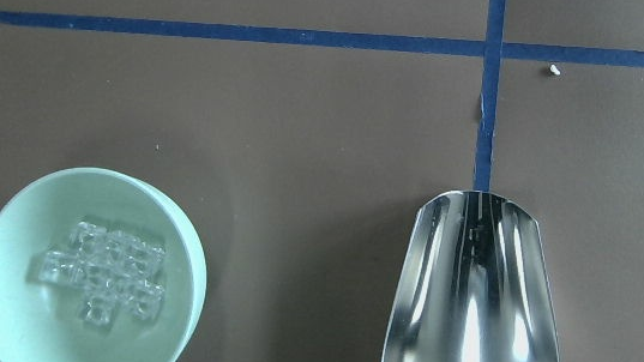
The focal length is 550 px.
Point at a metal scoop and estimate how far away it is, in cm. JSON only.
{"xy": [470, 347], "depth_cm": 31.2}
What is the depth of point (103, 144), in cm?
37.6
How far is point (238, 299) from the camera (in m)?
0.360
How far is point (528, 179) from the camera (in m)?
0.342
